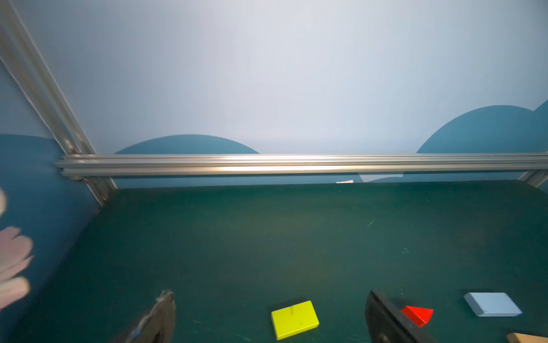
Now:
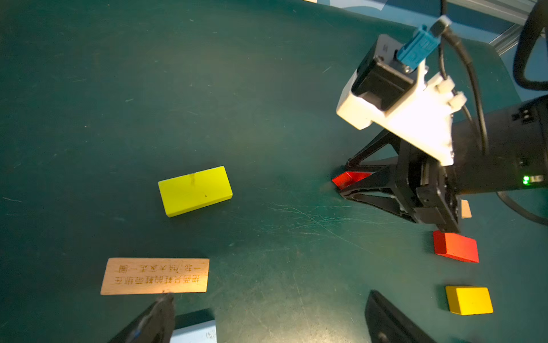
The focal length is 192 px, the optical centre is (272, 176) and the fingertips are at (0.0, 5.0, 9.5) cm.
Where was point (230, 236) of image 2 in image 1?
out of view
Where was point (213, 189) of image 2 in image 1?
[305, 319]
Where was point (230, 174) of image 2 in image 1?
[316, 307]
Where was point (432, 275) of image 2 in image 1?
out of view
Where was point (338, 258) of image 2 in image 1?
out of view
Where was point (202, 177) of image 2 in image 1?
[298, 309]
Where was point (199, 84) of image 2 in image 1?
[288, 244]
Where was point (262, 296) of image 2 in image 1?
out of view
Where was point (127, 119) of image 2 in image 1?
[250, 268]
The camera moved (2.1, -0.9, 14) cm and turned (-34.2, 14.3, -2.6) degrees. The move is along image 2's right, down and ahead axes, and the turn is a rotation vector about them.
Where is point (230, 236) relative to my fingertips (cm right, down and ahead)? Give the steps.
Same point in image 1: out of view, so can't triangulate
Depth ≈ 18.2 cm
Right of the camera ≈ -4.0 cm
Down from the camera ≈ 5.4 cm
From the fingertips = (right, down, depth) − fingertips = (-4.0, 5.4, 18.2) − (0.0, 5.0, 9.5) = (-4.0, 0.4, 8.7) cm
Between the fingers? no
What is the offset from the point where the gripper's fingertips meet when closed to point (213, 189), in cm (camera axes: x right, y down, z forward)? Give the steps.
Same point in image 1: (305, 319)
Lens distortion: small
Without the rotation = (305, 319) rotated by (34.2, -14.3, 2.6) degrees = (251, 184)
Shift in x = 251 − 213 = 38 px
Pixels from centre = 251 − 272 = -21 px
Depth = (focal length × move right − pixels from centre × move ahead) ÷ shift = (192 × 2.1 − (-21) × 14) ÷ 38 = (403.2 − (-294)) ÷ 38 = 697.2 ÷ 38 = 18.3 cm
Right of the camera = (x − centre x) × depth ÷ focal length = (213 − 272) × 18.3 ÷ 192 = -5.6 cm
Down from the camera = (y − centre y) × depth ÷ focal length = (189 − 176) × 18.3 ÷ 192 = 1.2 cm
From the fingertips = (right, down, depth) − fingertips = (-5.6, 1.2, 18.3) − (0.0, 5.0, 9.5) = (-5.6, -3.8, 8.8) cm
Between the fingers? no
